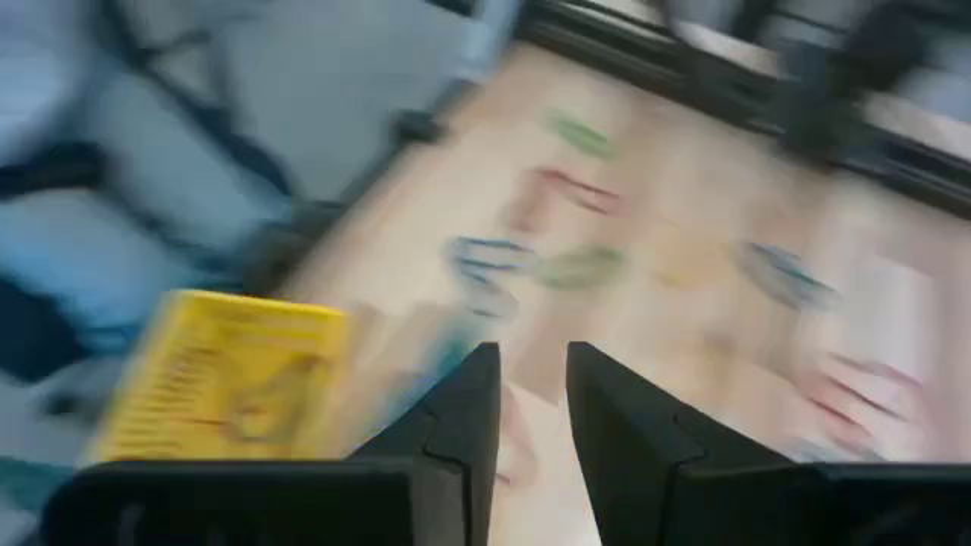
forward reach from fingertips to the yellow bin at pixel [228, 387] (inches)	7.8
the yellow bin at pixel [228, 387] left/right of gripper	left
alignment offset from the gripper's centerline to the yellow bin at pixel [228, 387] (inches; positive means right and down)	(-7.6, 5.4)
